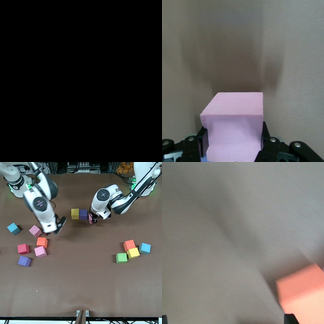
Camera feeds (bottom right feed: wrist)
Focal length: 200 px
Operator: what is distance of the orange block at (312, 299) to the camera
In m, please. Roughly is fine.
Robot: 0.22
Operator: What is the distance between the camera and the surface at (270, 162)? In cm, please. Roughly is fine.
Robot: 25
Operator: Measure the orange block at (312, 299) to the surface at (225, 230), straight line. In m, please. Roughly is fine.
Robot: 0.14
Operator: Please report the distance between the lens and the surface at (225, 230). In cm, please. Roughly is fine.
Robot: 27
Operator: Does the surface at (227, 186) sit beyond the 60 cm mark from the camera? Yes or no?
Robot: no
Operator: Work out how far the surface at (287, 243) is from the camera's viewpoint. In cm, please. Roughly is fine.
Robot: 27
